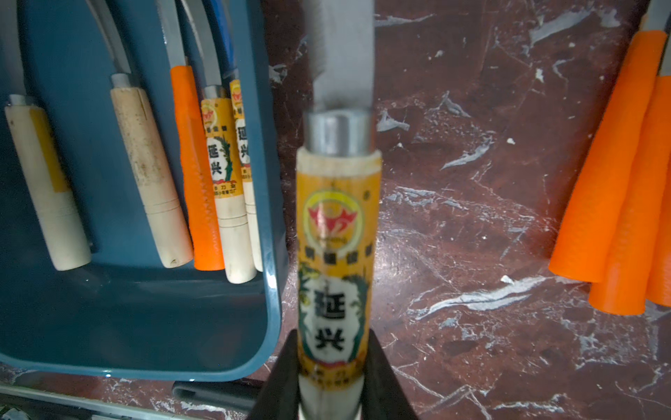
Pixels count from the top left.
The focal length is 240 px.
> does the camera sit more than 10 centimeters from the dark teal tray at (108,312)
Yes
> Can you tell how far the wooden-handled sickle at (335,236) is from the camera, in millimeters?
~55 millimeters
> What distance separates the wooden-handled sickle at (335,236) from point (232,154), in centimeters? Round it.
~14 centimeters
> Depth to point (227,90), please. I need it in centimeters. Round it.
~17 centimeters
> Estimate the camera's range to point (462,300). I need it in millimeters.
~197 millimeters
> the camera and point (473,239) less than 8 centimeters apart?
No
